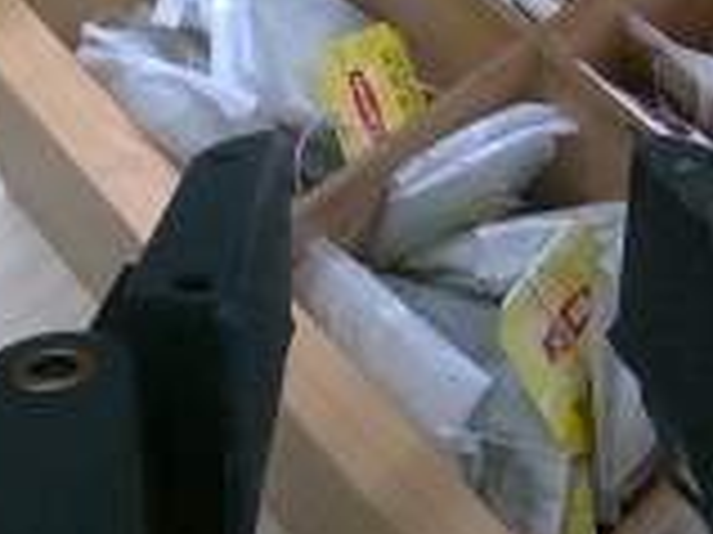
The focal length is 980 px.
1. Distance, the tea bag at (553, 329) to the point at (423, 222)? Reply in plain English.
Roughly 1.3 inches in a straight line.
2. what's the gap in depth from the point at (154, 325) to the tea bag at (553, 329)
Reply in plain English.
The tea bag at (553, 329) is farther by 3.2 inches.
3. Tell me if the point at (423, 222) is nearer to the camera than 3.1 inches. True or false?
False.
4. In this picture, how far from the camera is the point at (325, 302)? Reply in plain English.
Around 6.3 inches.
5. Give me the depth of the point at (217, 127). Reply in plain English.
That's 6.5 inches.
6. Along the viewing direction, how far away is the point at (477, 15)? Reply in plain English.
That's 7.3 inches.
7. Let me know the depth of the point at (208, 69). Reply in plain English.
Depth: 7.4 inches.
